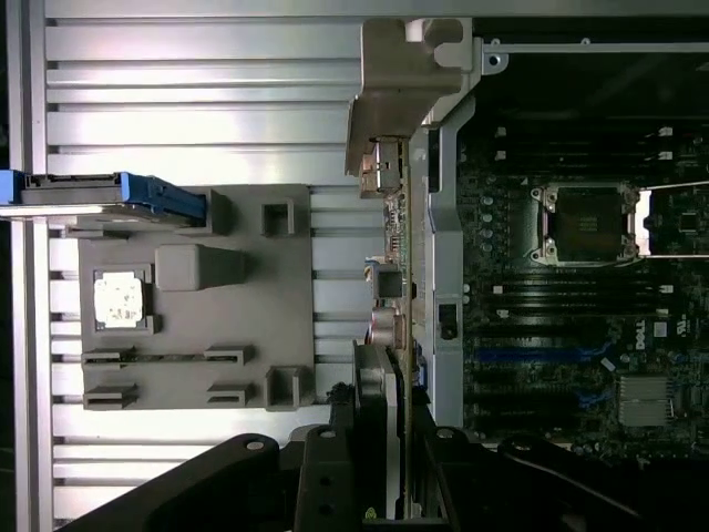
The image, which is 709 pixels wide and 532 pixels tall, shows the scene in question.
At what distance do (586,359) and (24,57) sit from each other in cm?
60.4

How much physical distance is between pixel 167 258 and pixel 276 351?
17.4 centimetres

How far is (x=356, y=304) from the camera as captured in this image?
41.6cm

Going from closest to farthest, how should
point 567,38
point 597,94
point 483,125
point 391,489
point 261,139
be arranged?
point 391,489 < point 567,38 < point 597,94 < point 483,125 < point 261,139

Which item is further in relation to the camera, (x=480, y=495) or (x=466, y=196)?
(x=466, y=196)

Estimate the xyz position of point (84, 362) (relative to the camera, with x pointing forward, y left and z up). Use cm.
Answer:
(39.0, 24.3, -8.3)

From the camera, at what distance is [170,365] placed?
1.369 feet

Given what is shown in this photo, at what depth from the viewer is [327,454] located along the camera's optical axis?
0.096 metres

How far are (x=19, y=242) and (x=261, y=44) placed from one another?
11.92 inches

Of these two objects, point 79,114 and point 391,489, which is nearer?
point 391,489

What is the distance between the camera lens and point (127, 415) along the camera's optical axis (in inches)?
16.72

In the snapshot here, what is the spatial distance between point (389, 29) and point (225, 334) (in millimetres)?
357

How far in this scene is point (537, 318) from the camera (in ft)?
1.288

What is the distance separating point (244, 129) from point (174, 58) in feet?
0.317

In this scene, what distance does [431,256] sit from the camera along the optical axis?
0.248 metres

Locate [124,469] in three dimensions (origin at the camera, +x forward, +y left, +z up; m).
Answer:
(0.426, 0.226, -0.195)

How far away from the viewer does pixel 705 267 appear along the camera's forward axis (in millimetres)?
392

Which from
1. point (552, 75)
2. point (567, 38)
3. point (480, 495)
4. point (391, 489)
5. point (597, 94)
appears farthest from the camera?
point (597, 94)

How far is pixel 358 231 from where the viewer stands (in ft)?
1.357

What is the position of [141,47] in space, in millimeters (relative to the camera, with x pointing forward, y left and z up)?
(415, 204, 216)

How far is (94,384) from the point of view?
41.6 centimetres

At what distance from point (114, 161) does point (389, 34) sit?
396mm

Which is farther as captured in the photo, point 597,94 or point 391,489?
point 597,94
